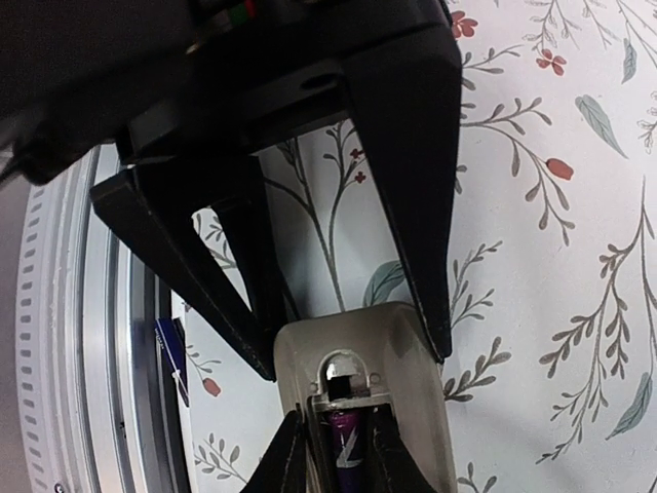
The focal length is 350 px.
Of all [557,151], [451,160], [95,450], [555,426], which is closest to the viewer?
[451,160]

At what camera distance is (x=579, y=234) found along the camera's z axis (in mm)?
101

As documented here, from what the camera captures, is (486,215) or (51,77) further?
(486,215)

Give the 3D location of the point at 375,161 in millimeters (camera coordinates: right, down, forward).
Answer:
(8, -15, 61)

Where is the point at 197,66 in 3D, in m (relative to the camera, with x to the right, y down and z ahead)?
(-0.026, -0.035, 0.059)

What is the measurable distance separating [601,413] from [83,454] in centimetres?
23.6

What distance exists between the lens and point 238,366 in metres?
0.122

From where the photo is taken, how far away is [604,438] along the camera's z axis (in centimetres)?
8.2

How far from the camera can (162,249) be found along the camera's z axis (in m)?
0.081

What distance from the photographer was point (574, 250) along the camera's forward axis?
0.331 feet

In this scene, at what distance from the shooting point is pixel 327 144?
0.134 meters

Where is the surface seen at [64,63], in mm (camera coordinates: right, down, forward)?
(-24, -16, 22)

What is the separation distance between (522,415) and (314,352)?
72 millimetres

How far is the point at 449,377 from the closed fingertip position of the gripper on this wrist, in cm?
3.9

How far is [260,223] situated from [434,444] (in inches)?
3.50

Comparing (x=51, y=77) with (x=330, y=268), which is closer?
(x=51, y=77)

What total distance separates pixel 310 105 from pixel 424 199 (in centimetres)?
5.4

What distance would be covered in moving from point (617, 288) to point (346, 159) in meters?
0.112

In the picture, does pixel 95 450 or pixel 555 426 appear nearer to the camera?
pixel 555 426

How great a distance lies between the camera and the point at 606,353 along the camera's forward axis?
0.089 m

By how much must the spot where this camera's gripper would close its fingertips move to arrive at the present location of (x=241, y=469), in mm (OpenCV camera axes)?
(-35, 34, 19)

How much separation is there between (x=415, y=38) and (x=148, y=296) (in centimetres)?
15.7

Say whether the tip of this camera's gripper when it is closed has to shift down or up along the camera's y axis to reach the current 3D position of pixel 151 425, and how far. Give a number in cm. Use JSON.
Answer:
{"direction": "down", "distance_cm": 3.3}

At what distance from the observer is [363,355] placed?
3.55 inches

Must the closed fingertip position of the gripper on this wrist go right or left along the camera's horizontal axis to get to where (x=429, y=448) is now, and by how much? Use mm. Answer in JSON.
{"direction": "right", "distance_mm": 27}

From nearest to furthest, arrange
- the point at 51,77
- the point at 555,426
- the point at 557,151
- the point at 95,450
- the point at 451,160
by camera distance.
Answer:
the point at 51,77, the point at 451,160, the point at 555,426, the point at 557,151, the point at 95,450

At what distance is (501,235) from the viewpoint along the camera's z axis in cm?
10.9
